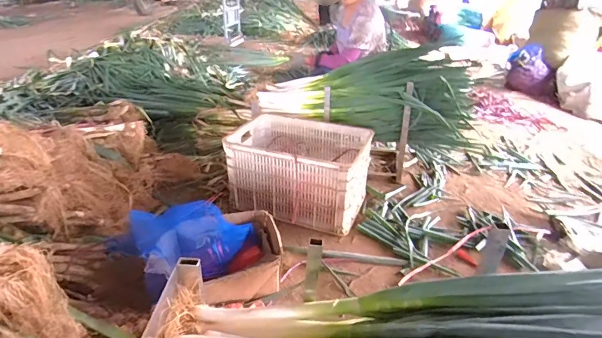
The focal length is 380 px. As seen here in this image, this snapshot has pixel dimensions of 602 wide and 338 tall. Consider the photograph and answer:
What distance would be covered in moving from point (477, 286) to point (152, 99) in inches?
97.75

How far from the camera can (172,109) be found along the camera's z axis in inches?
101.47

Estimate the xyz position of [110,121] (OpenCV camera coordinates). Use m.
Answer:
(-1.070, -0.269, 2.123)

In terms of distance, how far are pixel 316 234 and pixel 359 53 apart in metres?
1.332

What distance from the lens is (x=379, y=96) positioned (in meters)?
1.794

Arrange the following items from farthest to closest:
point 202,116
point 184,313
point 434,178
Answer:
point 202,116 → point 434,178 → point 184,313

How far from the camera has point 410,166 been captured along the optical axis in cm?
232.1

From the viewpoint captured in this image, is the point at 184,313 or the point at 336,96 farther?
the point at 336,96

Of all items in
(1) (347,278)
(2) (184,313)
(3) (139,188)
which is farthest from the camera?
(3) (139,188)

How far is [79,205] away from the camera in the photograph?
1.450 metres

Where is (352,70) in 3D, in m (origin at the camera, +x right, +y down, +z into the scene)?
(0.250, -0.478, 1.830)

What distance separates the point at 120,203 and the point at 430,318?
4.329 ft

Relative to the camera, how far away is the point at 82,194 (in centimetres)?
148.0

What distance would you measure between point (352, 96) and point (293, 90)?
1.066 feet

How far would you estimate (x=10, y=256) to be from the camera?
2.764 ft

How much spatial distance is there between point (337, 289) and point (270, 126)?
90.3 cm

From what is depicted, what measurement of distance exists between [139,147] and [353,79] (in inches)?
42.09

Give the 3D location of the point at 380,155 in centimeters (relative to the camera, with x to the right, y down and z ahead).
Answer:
(49.0, -8.1, 232.4)

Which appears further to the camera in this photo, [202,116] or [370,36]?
[202,116]

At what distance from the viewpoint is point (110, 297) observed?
1.156 meters

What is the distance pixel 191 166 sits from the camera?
6.525 feet

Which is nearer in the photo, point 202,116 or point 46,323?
point 46,323

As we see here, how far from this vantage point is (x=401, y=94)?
1790 mm
